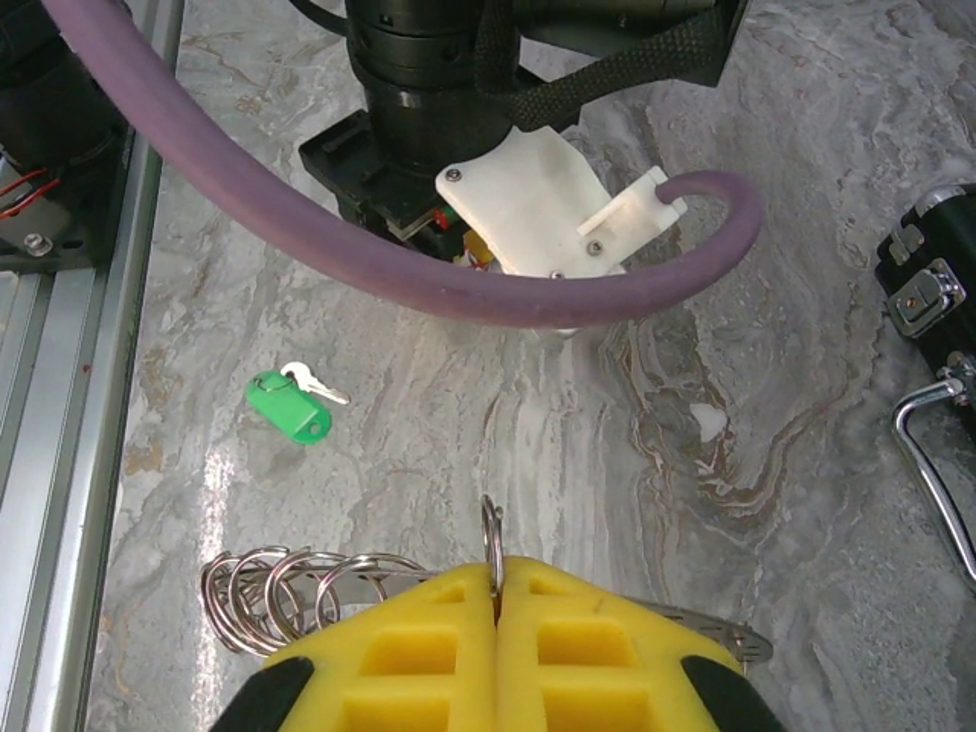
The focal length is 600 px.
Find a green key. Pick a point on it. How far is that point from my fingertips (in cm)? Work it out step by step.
Where the fingertips would meet: pixel (496, 592), depth ≈ 9.3 cm
Green key: pixel (290, 407), depth ≈ 29.6 cm
Ahead = object depth - fingertip depth = 29.6 - 9.3 = 20.3 cm
Right of the fingertips ≈ -10.0 cm
Down from the fingertips ≈ -1.5 cm
Straight-line distance = √(ahead² + right² + down²) = √(20.3² + (-10.0)² + (-1.5)²) = 22.7 cm
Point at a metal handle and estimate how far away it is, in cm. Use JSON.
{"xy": [947, 389], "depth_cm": 28.9}
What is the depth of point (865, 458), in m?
0.299
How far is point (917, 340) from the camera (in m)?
0.323
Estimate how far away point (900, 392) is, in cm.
31.9
